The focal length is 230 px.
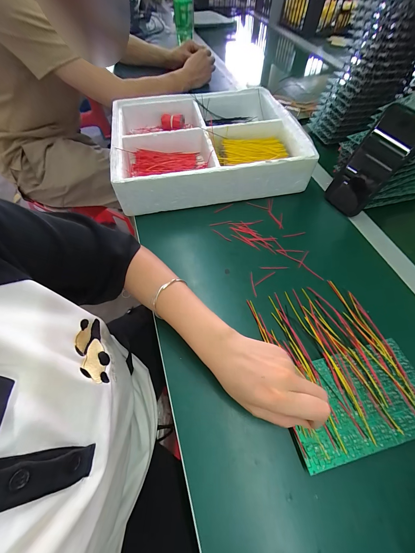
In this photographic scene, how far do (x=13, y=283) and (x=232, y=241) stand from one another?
1.069 feet

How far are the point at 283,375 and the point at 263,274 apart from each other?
0.195m

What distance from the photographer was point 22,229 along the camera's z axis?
0.210 meters

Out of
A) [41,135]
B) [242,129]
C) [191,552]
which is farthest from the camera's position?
[41,135]

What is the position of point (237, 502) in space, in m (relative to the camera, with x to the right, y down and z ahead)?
(0.031, 0.236, 0.245)

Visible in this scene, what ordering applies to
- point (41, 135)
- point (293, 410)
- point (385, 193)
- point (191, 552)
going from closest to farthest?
point (293, 410) → point (191, 552) → point (385, 193) → point (41, 135)

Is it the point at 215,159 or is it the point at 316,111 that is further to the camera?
the point at 316,111

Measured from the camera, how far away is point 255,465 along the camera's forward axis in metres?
0.257

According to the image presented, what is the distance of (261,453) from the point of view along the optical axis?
261mm

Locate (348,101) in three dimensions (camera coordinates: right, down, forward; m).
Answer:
(0.317, -0.393, 0.527)

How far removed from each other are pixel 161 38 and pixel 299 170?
1.406 meters

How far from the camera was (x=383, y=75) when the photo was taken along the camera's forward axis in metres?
0.483

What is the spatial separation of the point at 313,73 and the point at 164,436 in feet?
5.463

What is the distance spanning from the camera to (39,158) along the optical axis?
2.476 feet

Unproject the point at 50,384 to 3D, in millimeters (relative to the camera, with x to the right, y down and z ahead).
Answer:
(-124, 85, 184)

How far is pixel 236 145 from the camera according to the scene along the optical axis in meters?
0.486

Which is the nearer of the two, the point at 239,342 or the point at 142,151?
the point at 239,342

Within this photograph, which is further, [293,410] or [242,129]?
[242,129]

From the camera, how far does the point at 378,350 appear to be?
0.306m

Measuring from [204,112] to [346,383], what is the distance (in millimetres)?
673

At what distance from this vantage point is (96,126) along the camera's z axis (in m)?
2.078

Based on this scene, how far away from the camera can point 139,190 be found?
41.6 cm
